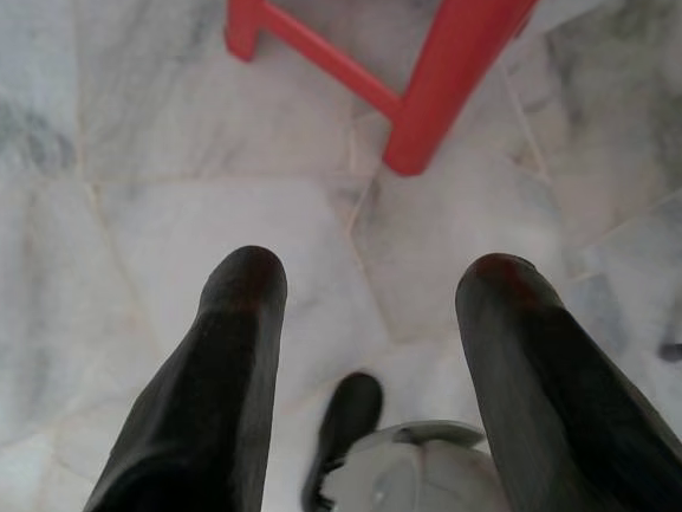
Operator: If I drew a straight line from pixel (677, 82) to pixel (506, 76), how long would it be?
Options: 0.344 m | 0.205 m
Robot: 0.344 m
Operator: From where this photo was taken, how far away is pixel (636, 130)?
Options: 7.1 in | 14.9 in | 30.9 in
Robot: 30.9 in
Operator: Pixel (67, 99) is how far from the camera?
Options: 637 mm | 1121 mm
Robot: 637 mm
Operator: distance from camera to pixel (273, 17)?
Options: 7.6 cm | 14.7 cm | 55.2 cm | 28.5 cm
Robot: 55.2 cm
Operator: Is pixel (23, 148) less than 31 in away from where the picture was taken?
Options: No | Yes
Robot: Yes
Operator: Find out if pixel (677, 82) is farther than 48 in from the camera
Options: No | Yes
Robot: No
